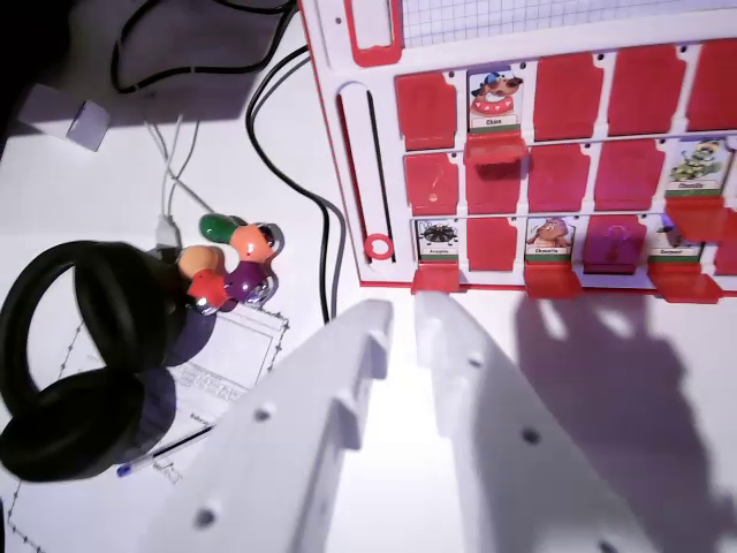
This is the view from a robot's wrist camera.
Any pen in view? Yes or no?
Yes
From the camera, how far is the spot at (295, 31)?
Approx. 33 cm
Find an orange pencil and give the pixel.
Not in view
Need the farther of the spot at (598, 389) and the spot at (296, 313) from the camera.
The spot at (296, 313)
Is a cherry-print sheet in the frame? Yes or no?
No
